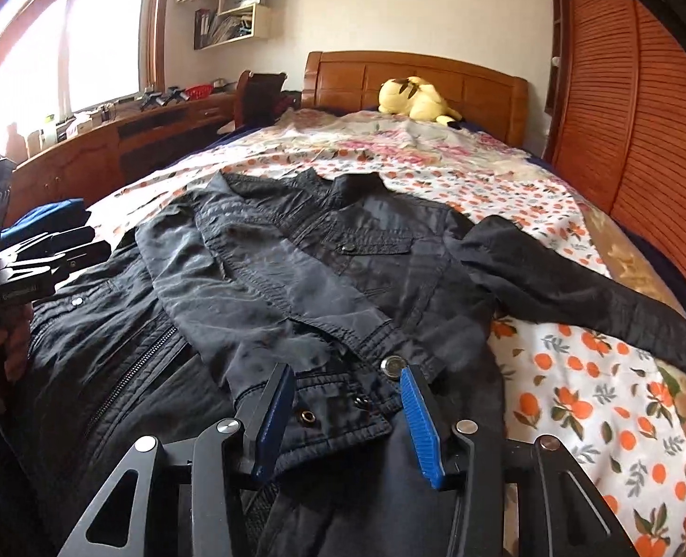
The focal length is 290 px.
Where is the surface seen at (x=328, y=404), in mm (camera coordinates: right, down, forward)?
(-8, 68, 150)

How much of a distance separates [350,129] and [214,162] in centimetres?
82.6

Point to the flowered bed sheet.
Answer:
(584, 401)

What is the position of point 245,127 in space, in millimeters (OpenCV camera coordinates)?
(-464, -728, 1241)

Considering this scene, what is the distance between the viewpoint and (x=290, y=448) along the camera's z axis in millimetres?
127

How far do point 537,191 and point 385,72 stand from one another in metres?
1.425

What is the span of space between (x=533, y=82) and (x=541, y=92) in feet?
0.248

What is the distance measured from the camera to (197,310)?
21.7 centimetres

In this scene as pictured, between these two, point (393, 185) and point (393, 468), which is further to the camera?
point (393, 185)

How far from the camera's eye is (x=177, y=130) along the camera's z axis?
1.317 metres

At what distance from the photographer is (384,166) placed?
2.294ft

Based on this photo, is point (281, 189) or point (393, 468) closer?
point (393, 468)

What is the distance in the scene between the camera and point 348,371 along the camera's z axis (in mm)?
171

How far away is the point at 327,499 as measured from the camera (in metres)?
0.120

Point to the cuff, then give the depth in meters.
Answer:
(331, 401), 0.152 meters

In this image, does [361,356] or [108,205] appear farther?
[108,205]

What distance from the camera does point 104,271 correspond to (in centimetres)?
27.7

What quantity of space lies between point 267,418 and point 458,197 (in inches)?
21.65

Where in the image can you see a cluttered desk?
(115, 138)

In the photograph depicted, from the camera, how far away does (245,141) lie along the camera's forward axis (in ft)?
3.347
